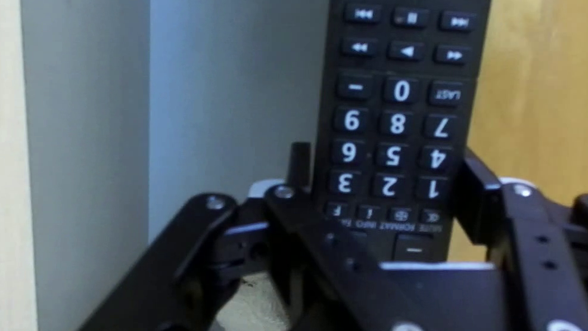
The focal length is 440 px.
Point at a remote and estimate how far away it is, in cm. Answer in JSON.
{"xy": [404, 70], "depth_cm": 13.8}
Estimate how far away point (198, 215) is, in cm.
11.1
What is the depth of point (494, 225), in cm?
12.3
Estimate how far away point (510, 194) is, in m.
0.12
